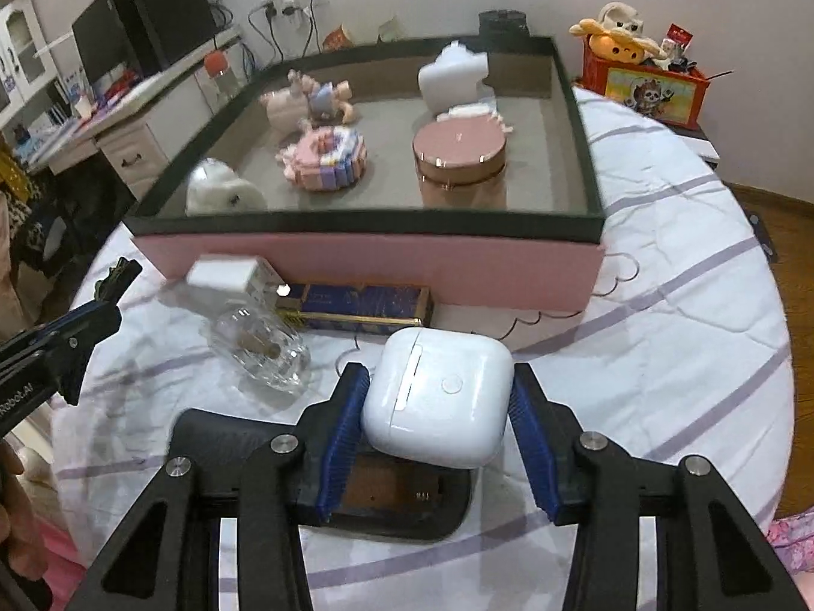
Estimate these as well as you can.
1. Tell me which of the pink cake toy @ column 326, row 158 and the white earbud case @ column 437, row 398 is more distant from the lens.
pink cake toy
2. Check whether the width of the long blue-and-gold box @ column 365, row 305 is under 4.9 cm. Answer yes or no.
Yes
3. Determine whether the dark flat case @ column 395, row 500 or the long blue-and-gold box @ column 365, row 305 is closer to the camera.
dark flat case
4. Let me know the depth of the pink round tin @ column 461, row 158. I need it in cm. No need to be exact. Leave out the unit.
16
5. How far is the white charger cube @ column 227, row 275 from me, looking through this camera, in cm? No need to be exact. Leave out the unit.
16
